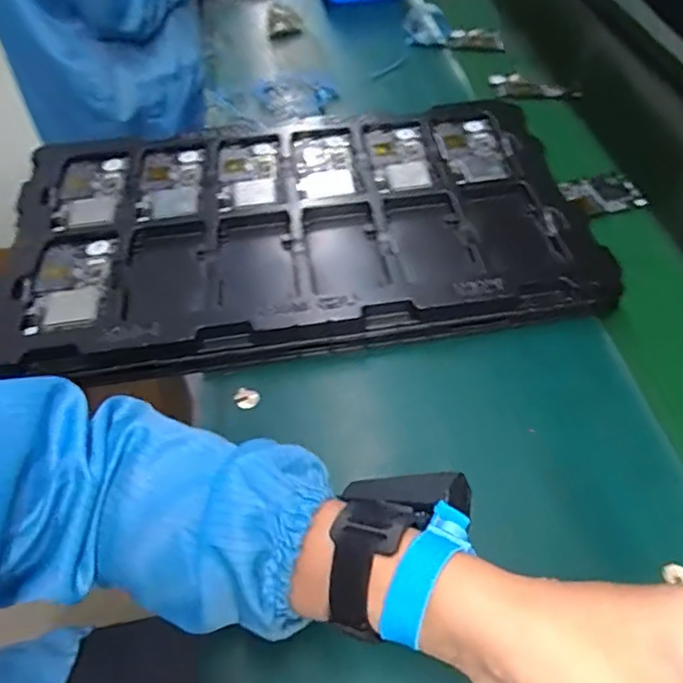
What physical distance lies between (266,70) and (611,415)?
64.4 centimetres

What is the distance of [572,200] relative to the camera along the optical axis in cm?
65.8

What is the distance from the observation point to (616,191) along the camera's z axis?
2.185 feet

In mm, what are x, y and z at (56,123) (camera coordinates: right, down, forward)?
(-554, -426, 1231)

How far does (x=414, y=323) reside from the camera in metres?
0.515

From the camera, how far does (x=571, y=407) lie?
1.524 ft

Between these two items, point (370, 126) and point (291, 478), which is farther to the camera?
point (370, 126)

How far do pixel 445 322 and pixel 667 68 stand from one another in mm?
518

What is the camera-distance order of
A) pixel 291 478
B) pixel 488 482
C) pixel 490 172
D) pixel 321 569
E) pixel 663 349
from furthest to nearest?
pixel 490 172, pixel 663 349, pixel 488 482, pixel 291 478, pixel 321 569

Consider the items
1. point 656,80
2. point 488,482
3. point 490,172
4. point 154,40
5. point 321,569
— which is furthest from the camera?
point 154,40

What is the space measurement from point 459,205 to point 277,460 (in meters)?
0.400

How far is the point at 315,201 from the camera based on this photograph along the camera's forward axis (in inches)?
24.65

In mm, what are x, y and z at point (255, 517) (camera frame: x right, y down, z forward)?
(-41, 87, 292)

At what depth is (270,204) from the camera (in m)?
0.618

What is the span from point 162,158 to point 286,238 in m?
0.200

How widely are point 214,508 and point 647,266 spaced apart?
49.0 centimetres

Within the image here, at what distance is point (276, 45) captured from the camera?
929 millimetres

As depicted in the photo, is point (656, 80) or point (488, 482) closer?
point (488, 482)

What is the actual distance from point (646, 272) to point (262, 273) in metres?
0.376

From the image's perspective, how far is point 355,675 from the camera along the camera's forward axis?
354mm

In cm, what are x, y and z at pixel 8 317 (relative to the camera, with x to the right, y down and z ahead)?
(-28.8, -2.0, 54.2)

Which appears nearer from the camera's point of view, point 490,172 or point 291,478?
point 291,478

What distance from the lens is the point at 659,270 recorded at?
57.0 cm
